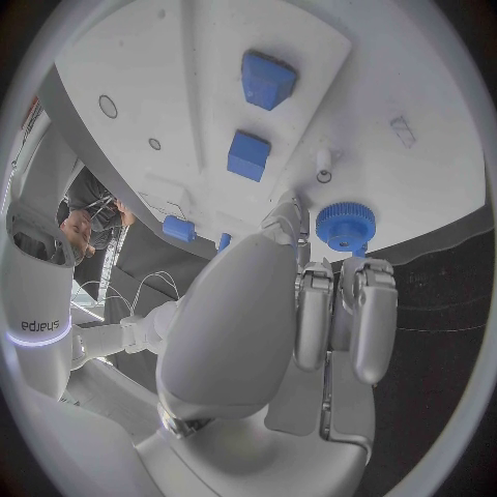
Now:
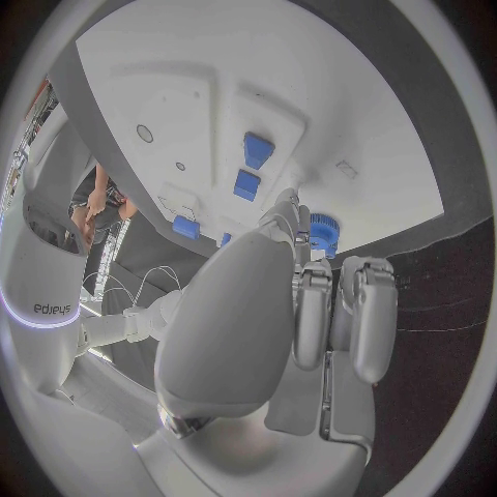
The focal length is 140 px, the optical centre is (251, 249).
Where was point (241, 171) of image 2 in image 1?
[239, 133]
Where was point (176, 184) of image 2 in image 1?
[158, 174]
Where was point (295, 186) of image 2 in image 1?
[325, 160]
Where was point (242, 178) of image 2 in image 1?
[241, 144]
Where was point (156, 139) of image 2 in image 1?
[122, 111]
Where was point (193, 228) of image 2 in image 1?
[186, 229]
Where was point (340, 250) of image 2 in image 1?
[369, 249]
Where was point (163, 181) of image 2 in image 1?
[143, 172]
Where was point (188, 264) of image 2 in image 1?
[192, 266]
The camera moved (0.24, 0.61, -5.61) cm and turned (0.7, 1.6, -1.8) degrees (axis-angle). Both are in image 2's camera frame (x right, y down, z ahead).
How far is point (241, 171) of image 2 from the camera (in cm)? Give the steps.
In image 1: (239, 133)
Lens distortion: too large to triangulate
Depth ≈ 12.9 cm
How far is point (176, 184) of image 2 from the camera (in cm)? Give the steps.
In image 1: (158, 174)
Lens distortion: too large to triangulate
Depth ≈ 19.2 cm
